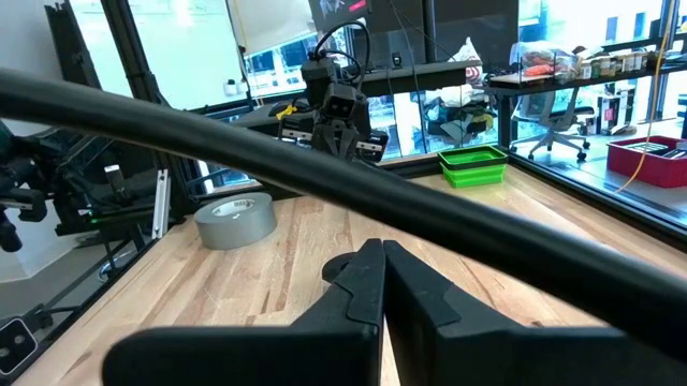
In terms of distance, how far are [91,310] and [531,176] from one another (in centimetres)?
74.8

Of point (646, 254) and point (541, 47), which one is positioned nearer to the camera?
point (646, 254)

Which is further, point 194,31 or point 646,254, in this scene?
point 194,31

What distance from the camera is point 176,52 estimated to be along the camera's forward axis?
9.296 ft

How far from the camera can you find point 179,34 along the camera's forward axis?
2.842 meters

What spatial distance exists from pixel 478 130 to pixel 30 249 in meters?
3.637

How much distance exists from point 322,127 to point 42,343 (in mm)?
443

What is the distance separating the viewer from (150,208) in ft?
2.502

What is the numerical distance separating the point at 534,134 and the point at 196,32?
10.830ft

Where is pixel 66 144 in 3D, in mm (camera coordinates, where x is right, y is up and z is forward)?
(-615, 109, 740)

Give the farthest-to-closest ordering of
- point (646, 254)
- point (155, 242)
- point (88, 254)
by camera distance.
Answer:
point (88, 254) > point (155, 242) > point (646, 254)

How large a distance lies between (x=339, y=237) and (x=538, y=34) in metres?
3.862

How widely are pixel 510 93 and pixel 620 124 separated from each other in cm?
204.7

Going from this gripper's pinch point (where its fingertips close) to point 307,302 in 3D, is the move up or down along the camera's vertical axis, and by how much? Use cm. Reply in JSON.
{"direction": "down", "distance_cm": 10.7}

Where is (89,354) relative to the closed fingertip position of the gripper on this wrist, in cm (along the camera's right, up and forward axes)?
(-29.4, -15.5, 26.3)

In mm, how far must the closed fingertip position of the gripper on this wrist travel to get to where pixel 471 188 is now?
594

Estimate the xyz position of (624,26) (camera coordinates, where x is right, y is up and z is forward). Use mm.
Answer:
(2706, 1664, 3385)

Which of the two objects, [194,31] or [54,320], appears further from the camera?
[194,31]

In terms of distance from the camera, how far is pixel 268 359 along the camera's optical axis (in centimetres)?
3.4

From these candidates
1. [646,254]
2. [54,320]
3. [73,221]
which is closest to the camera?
[646,254]

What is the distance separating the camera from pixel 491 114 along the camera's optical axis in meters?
3.015

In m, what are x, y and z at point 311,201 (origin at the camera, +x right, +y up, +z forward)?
(-0.080, -0.014, 0.728)

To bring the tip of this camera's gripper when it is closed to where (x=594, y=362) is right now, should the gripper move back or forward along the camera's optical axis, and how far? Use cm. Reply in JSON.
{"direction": "back", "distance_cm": 7.5}

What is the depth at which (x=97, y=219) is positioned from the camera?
79.0 centimetres

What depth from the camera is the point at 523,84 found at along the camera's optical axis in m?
2.111

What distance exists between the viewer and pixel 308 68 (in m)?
0.592

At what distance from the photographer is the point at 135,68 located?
2.183 ft
